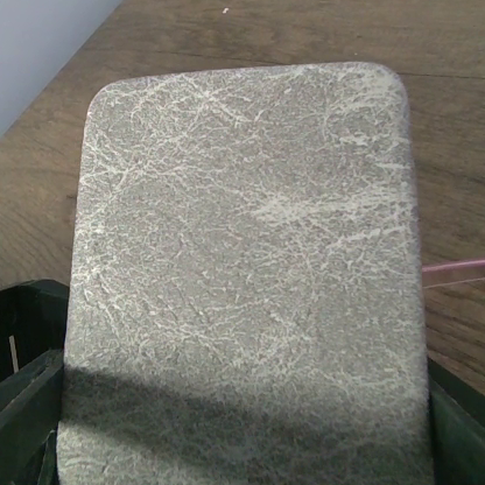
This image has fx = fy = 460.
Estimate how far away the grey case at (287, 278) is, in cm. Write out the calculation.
Real span ≈ 6.4 cm
Edges: (71, 278), (420, 278)
Span in pixels = 420 - 71 = 349 px
Depth = focal length * real span / span in pixels = 460 * 6.4 / 349 = 8.4 cm
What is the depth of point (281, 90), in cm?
8.9
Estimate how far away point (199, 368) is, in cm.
8.0
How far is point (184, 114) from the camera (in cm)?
9.1
